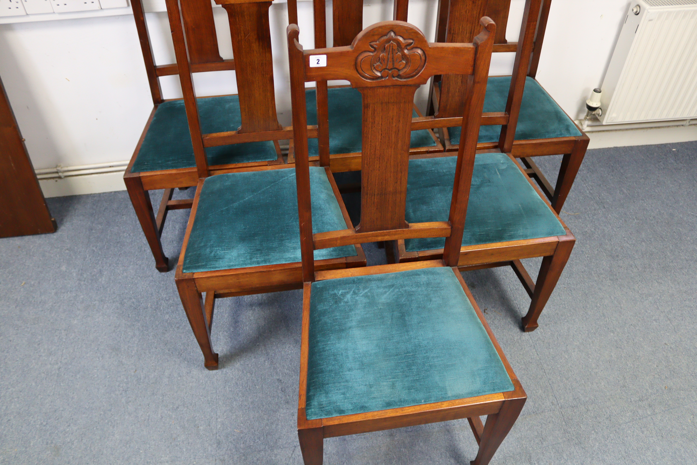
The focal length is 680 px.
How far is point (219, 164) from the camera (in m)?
2.127
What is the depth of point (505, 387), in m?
1.527
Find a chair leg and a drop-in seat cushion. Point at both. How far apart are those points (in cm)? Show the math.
Chair leg: at (147, 220), depth ≈ 223.3 cm
Drop-in seat cushion: at (396, 343), depth ≈ 157.4 cm
Offset across the image ≈ 83.1 cm
Depth offset = 223.3 − 157.4 = 65.9 cm
Total distance = √(offset across the image² + depth offset²) = √(83.1² + 65.9²) = 106.1 cm
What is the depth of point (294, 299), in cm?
227.5
